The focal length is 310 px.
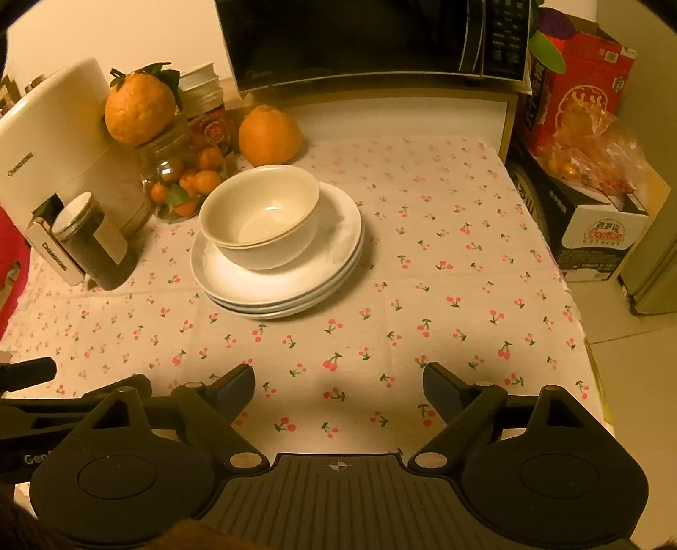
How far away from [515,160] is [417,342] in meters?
0.661

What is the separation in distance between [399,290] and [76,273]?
0.412 m

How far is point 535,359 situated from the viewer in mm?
237

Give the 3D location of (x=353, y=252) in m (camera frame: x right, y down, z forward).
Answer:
(0.012, -0.035, 0.273)

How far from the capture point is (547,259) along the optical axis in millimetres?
295

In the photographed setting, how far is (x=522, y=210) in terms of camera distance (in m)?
0.344

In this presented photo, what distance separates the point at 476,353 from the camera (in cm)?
25.1

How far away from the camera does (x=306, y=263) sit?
0.301 m

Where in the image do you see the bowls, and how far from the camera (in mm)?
(260, 216), 323 mm

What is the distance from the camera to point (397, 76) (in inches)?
16.91

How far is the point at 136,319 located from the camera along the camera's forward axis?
0.313m

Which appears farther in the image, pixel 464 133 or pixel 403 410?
pixel 464 133

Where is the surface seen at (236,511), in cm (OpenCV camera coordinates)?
(-1.7, 3.7, 4.2)

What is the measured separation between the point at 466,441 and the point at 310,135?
534 mm

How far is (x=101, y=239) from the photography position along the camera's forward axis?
302 mm

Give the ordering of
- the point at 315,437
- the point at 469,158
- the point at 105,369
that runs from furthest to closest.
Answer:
the point at 469,158
the point at 105,369
the point at 315,437

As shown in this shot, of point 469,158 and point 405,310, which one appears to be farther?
point 469,158

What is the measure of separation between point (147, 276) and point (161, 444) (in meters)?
0.363
